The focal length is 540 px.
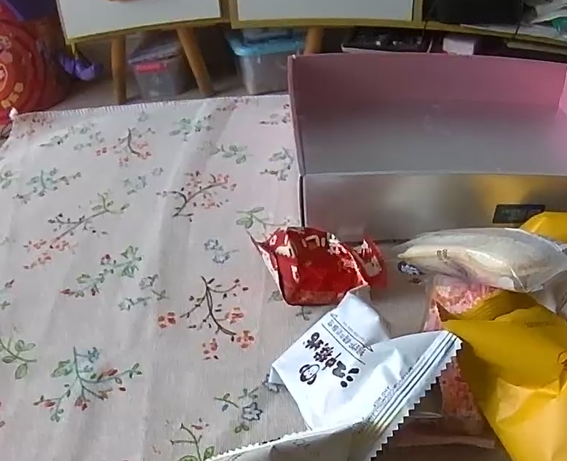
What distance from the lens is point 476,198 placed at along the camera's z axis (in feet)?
0.939

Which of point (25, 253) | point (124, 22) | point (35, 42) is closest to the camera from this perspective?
point (25, 253)

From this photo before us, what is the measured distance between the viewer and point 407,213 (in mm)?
295

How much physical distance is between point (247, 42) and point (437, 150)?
906mm

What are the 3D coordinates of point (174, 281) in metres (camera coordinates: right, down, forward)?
(-0.061, 0.027, 0.300)

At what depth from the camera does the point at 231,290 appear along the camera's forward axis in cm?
29.2

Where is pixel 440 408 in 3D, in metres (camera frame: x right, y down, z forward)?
(0.056, 0.062, 0.180)

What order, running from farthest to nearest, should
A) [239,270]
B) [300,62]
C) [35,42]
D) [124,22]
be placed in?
[35,42] → [124,22] → [300,62] → [239,270]

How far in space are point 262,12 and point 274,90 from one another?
213 mm

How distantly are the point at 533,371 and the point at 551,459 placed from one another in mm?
31

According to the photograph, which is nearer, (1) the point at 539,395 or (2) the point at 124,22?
(1) the point at 539,395

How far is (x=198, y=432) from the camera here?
0.223 meters

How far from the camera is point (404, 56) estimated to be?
42.9 cm

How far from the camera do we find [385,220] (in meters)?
0.299

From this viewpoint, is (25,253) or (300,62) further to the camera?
(300,62)

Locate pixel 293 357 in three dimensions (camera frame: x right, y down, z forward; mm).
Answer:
(4, 53, 221)

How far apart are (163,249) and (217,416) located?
125 mm

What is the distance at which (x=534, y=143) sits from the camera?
39.4 cm

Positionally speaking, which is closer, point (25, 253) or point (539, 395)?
point (539, 395)

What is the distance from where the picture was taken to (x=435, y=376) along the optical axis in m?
0.173

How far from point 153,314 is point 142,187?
5.17 inches

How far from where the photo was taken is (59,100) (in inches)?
52.54

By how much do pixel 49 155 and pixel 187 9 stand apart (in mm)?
762
